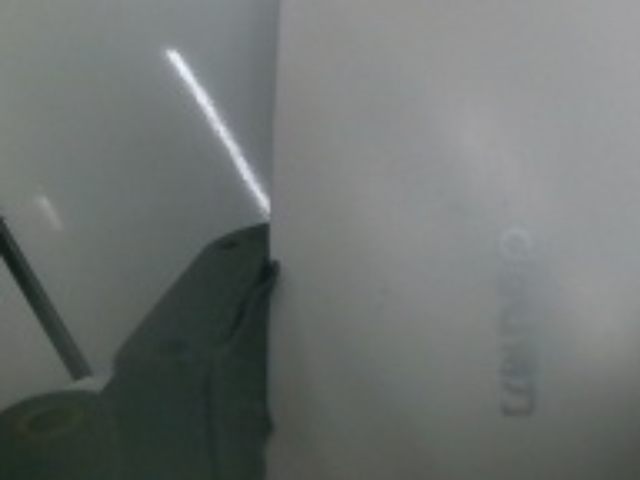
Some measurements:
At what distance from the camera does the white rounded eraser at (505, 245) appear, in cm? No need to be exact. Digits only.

9

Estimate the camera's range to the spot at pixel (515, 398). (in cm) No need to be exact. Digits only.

8

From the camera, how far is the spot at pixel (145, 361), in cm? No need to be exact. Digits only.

7

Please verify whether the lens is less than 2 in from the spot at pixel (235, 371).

nope

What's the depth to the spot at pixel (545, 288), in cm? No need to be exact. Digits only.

9

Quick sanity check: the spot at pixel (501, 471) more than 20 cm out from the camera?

nope

